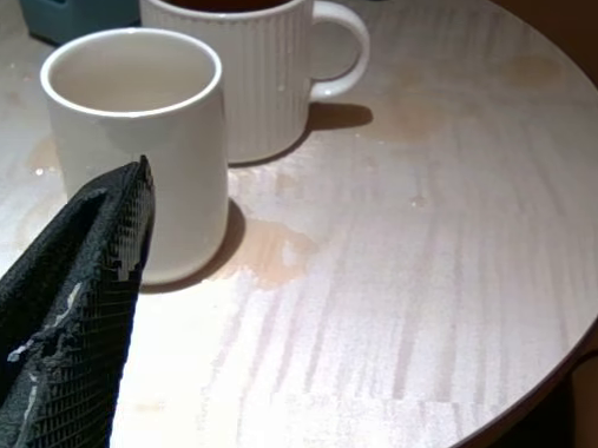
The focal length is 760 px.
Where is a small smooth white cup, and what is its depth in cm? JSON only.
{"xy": [133, 93], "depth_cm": 34.5}
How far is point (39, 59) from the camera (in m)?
0.51
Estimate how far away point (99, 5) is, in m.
0.51
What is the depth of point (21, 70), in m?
0.50
